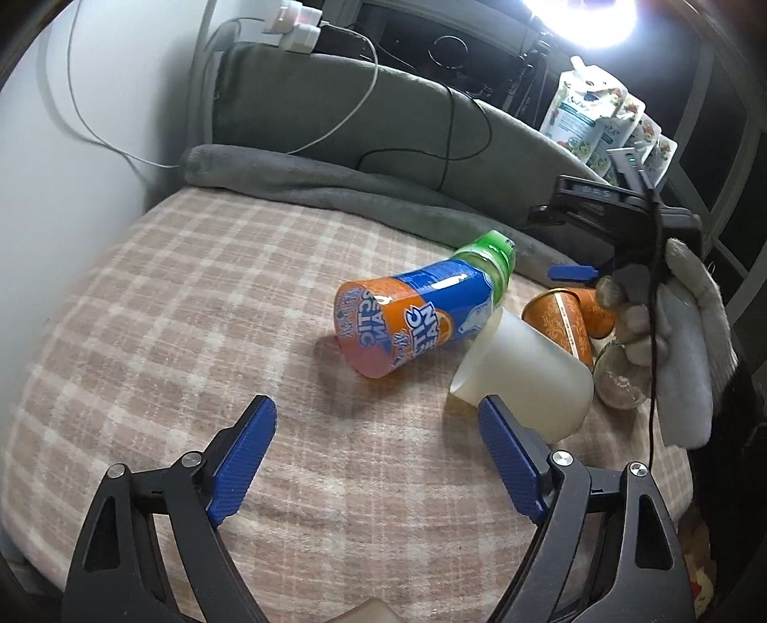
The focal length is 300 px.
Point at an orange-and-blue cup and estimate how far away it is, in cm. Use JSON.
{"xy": [408, 320], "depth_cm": 17.7}
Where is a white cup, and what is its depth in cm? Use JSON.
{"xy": [525, 379], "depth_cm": 18.1}
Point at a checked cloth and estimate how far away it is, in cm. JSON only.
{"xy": [192, 311], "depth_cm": 19.4}
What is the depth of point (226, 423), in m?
0.150
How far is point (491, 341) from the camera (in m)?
0.184
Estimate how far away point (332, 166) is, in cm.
33.6
